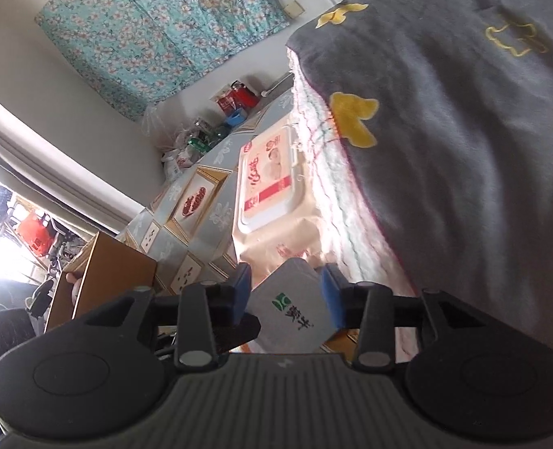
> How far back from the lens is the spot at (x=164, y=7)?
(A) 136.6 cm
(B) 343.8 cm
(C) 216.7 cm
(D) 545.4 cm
(A)
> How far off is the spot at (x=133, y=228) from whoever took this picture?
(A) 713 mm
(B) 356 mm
(A)
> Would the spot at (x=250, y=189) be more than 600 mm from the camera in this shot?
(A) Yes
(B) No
(B)
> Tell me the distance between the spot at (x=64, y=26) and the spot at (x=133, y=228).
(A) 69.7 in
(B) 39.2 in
(A)
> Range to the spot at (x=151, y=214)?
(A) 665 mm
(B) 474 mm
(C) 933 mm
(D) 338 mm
(A)
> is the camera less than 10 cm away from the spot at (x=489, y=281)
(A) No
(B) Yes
(A)
